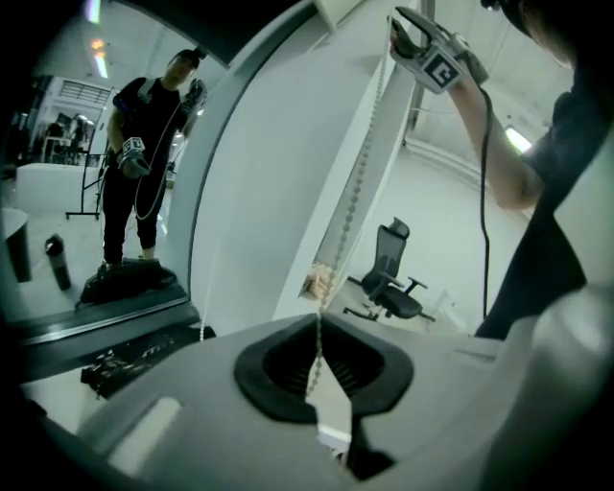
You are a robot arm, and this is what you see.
Q1. Is the spot at pixel x=375, y=169 less than 2000 millimeters away from where the picture was taken? Write 1 for yes and 0 for no.
A1. 1

Q2. Range to the office chair seen at x=393, y=279? Use a full sentence.
A2. From the viewpoint of this photo, the office chair seen at x=393, y=279 is 1031 millimeters away.

Q3. Can you tell me which is farther away, the spot at pixel x=310, y=279 or the spot at pixel x=296, y=255? Use a full sentence.
A3. For the spot at pixel x=310, y=279 versus the spot at pixel x=296, y=255, the deeper object is the spot at pixel x=310, y=279.

Q4. depth from camera for the spot at pixel x=265, y=144
Use a full sentence.
A4. Seen from the camera, the spot at pixel x=265, y=144 lies at a depth of 233 millimeters.

Q5. The spot at pixel x=261, y=163 is how far from the camera? Use a full sentence.
A5. The spot at pixel x=261, y=163 is at a depth of 237 millimeters.

Q6. Who's farther from the camera here, the spot at pixel x=390, y=315 or the spot at pixel x=296, y=136? Use a full sentence.
A6. Between the spot at pixel x=390, y=315 and the spot at pixel x=296, y=136, the one lying at greater depth is the spot at pixel x=390, y=315.

